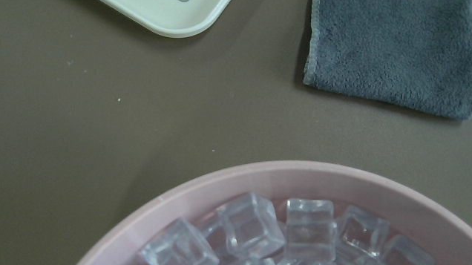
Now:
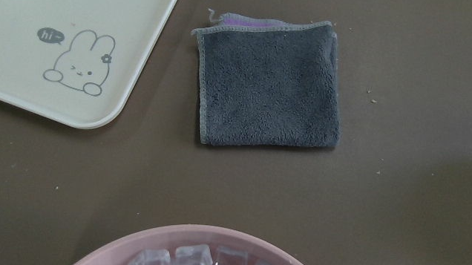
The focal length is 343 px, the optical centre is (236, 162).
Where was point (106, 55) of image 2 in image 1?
out of view
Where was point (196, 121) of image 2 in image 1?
[298, 56]
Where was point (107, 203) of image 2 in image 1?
[176, 131]
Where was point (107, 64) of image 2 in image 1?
out of view
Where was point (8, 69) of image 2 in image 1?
out of view
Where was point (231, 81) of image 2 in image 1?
[351, 16]
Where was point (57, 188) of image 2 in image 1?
[119, 100]
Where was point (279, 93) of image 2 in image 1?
[407, 43]
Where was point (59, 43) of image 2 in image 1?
out of view
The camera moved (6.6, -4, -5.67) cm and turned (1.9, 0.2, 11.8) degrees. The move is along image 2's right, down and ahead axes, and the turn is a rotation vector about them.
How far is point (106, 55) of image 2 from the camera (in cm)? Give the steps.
Same point in image 1: out of view, so can't triangulate
Depth ~ 33.0 cm
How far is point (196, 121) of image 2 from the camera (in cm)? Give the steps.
Same point in image 1: (298, 56)
Lens distortion: small
Without the rotation = (298, 56) rotated by (-1.9, -0.2, -11.8) degrees = (275, 58)
Parallax in x = 275 - 196 = 79 px
Pixels from centre = 275 - 236 = 39 px
Depth = (focal length * move right - pixels from centre * move ahead) / parallax = (343 * 6.6 - 39 * (-5.67)) / 79 = (2263.8 - (-221.13)) / 79 = 2484.93 / 79 = 31.5 cm
